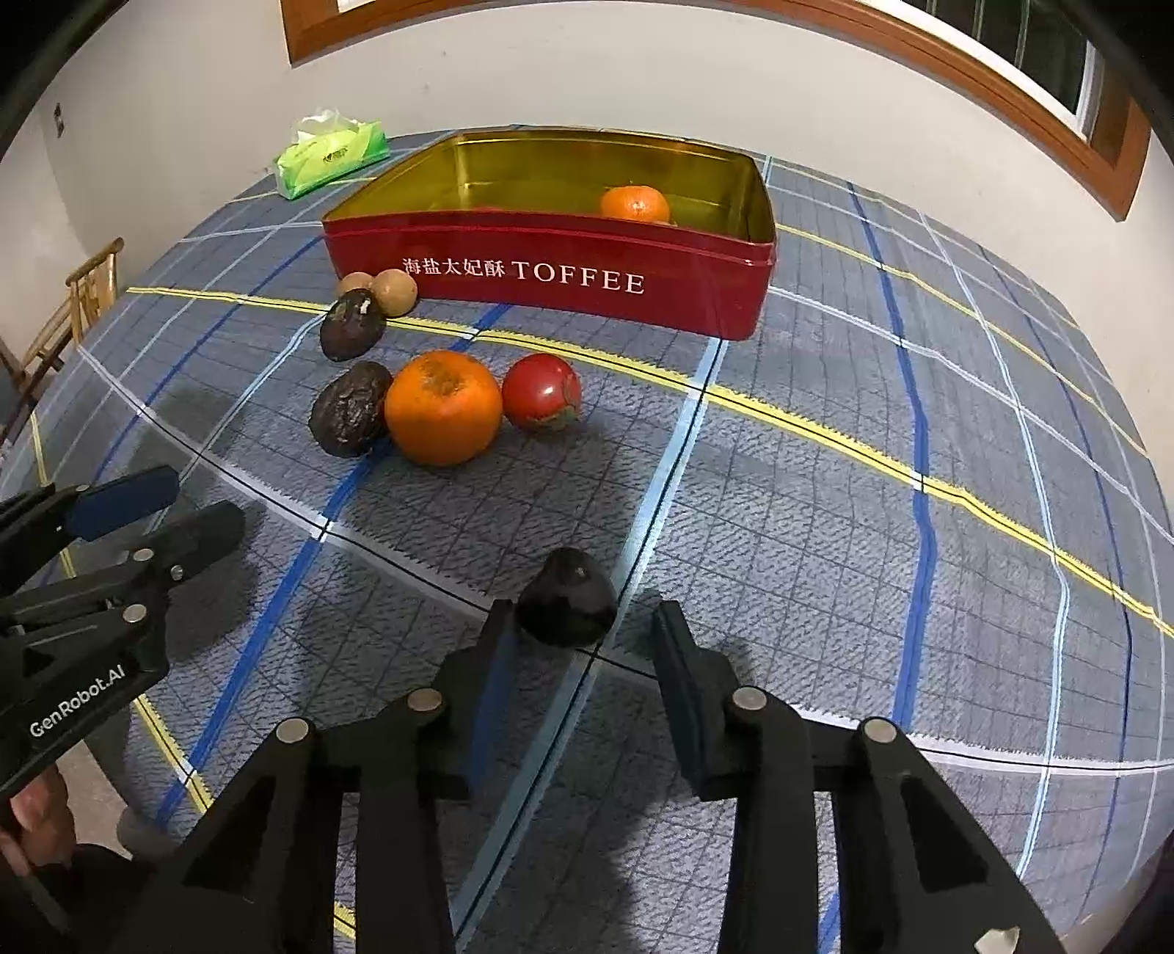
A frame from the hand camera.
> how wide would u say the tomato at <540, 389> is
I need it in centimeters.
Close to 3 cm.
